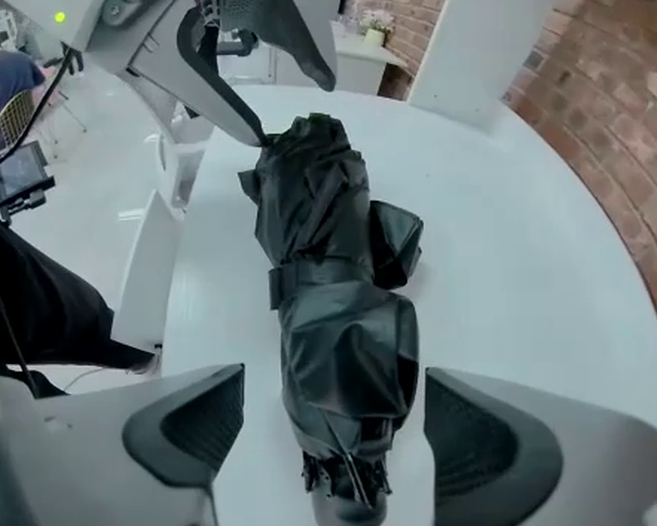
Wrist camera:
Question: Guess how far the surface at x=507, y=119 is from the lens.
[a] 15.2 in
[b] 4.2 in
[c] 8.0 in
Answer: [a]

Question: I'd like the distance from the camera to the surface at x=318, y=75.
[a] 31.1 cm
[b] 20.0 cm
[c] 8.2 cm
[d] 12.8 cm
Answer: [d]

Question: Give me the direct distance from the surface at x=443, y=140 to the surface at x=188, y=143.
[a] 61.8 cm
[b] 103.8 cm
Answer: [a]

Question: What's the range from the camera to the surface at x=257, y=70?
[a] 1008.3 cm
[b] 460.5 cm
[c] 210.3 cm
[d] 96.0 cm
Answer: [c]

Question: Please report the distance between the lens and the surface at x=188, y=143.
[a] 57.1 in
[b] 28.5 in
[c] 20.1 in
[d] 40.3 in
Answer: [c]

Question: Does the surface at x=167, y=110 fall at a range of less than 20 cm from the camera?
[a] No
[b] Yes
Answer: [a]

